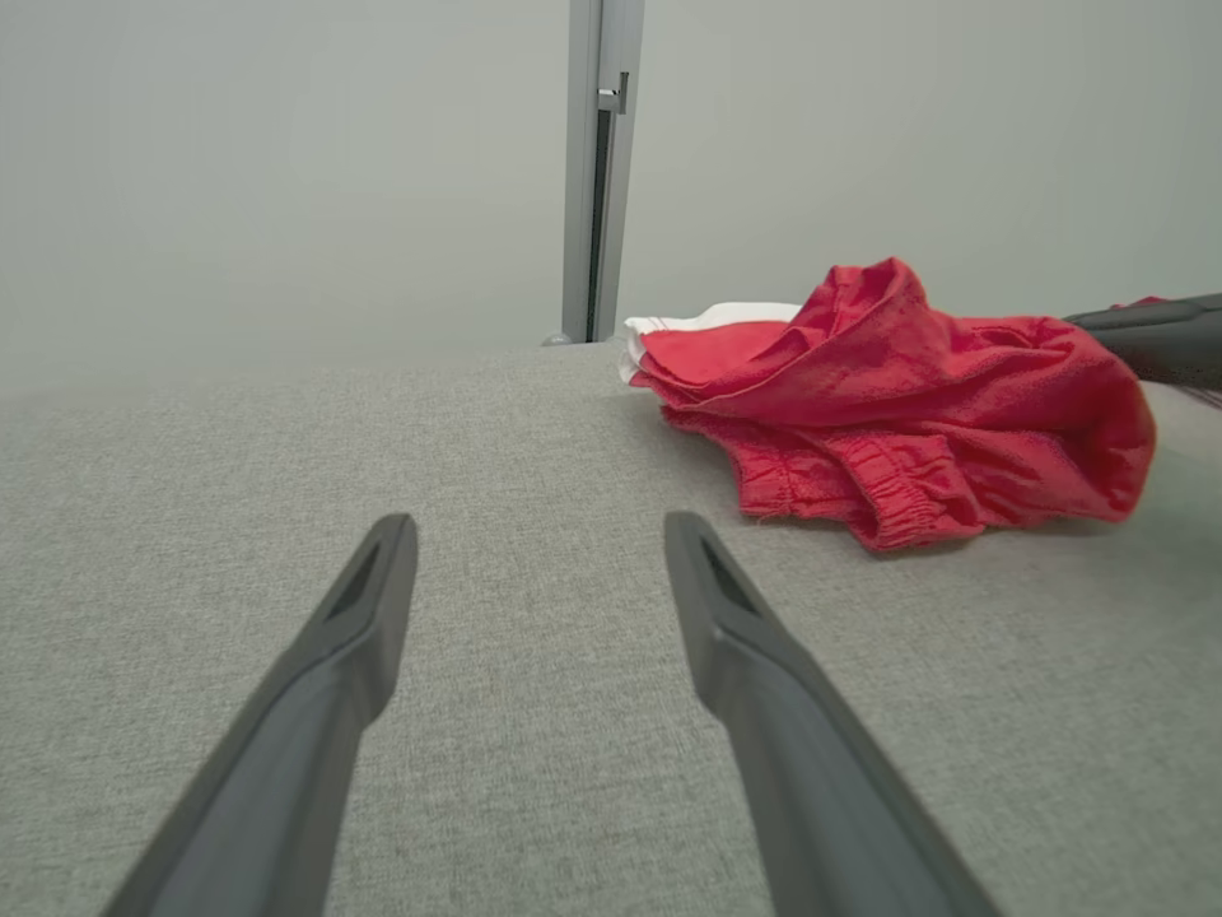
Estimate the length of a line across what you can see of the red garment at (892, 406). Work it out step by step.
True size ~ 10.1 cm
Edges: (875, 265), (910, 545)
Size in the image = sqrt((910 - 875)**2 + (545 - 265)**2) = 282 px
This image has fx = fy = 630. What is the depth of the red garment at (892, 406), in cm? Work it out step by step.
Distance from the camera = focal length * true size / size in the image = 630 * 10.1 / 282 = 22.6 cm
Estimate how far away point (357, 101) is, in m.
0.563
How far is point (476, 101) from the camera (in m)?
0.580
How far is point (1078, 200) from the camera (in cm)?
71.9
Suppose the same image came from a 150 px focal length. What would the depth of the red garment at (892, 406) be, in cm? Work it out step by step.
Distance from the camera = focal length * true size / size in the image = 150 * 10.1 / 282 = 5.4 cm
